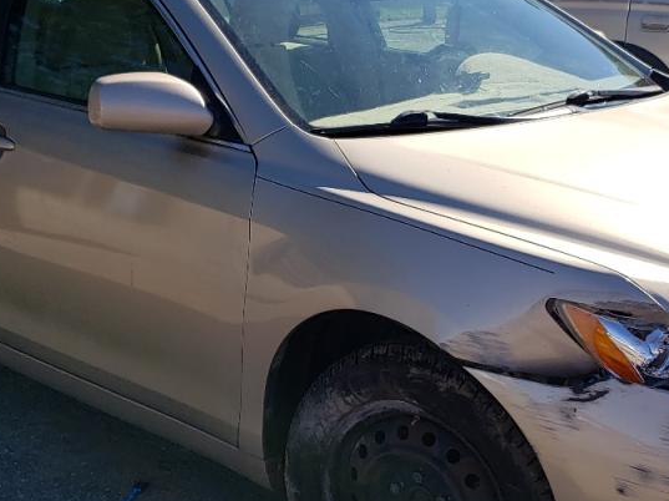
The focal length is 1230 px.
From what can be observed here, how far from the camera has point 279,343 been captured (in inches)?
121

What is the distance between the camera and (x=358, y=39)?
3.67 m

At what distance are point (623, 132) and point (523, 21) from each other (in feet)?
2.99

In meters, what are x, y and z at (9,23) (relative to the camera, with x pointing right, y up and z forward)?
(-1.06, 0.74, 4.02)

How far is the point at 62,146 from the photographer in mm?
3663

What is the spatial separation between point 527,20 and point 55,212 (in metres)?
1.74

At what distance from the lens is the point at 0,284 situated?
3.96 metres

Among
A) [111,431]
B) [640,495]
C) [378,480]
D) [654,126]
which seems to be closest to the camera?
[640,495]

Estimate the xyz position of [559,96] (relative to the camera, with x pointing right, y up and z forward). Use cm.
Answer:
(69, 47, 376)

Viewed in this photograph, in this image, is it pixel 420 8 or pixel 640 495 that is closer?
pixel 640 495

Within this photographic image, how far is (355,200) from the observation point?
2.94 meters

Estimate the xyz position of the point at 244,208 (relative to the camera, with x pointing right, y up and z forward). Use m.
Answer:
(-0.23, 0.11, 3.14)

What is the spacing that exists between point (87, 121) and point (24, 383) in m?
1.49

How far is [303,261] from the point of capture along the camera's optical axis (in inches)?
118

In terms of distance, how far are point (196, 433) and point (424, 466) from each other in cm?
80

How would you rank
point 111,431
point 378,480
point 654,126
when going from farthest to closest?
point 111,431 → point 654,126 → point 378,480

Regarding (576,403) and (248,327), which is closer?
(576,403)

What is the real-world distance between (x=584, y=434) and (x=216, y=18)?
1.64m

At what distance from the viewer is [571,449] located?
256 centimetres

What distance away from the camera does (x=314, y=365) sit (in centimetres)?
319

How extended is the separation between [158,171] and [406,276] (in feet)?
3.01

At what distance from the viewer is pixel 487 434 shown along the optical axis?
2.70 m

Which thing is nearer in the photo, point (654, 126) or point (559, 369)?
point (559, 369)
